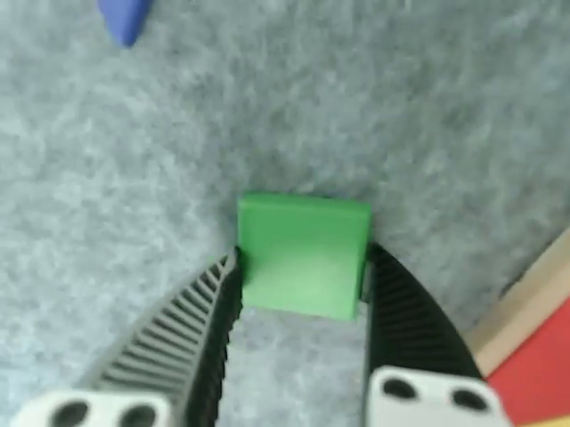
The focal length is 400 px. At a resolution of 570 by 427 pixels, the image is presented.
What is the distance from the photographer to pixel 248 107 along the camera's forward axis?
0.336 ft

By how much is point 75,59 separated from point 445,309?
5.09 inches

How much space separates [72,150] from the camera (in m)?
0.11

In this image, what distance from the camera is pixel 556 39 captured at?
9.8 centimetres

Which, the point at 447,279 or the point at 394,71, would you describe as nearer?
the point at 394,71

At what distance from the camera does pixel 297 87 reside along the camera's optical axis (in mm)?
101

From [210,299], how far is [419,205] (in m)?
0.06

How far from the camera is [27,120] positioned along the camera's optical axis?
0.336ft

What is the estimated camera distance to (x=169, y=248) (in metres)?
0.12

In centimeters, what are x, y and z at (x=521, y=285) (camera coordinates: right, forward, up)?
(7.3, 12.4, -2.2)

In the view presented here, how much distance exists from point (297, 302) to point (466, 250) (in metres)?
0.05

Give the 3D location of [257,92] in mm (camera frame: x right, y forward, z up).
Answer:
(-6, 101, 30)

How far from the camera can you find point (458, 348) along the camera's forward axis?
0.08m

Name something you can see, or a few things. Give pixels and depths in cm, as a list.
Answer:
- green square (303, 240): 11.0 cm

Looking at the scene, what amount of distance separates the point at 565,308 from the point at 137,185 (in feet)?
0.43

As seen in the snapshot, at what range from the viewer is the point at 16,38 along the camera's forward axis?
94mm

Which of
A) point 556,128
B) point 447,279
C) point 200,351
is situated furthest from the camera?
point 447,279

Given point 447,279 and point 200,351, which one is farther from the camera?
point 447,279
